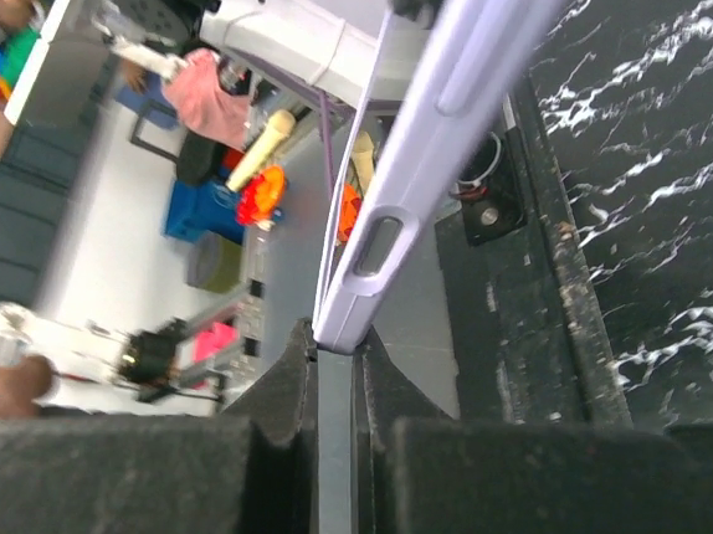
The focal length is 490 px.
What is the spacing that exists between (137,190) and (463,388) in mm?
2390

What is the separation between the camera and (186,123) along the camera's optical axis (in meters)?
1.390

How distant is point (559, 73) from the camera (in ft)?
1.724

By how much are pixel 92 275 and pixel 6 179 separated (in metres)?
0.533

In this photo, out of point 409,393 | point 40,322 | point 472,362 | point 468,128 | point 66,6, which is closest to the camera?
point 468,128

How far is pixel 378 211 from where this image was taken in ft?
0.262

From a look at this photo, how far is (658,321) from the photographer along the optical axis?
375 millimetres

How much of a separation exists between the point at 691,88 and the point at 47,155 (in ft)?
8.155

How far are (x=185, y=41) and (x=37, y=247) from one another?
6.715 feet

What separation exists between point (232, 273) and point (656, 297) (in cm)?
211.5

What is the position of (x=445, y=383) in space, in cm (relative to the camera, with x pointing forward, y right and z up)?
(50.3, 9.1, -11.9)

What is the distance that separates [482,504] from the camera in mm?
32

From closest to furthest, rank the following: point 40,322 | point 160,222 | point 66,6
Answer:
point 66,6
point 40,322
point 160,222

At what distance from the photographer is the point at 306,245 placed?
802 millimetres

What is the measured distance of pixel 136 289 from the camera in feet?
7.442

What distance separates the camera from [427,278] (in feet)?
1.875

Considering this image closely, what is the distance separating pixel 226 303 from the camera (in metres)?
0.905

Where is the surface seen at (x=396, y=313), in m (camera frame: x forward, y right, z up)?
(0.590, 0.048, -0.056)

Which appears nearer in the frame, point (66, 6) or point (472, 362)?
point (472, 362)

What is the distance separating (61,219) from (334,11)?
6.350 feet

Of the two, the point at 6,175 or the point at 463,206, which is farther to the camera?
the point at 6,175

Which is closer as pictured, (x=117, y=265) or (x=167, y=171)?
(x=117, y=265)

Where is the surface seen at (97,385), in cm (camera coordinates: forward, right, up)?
(100.9, -54.8, -25.1)
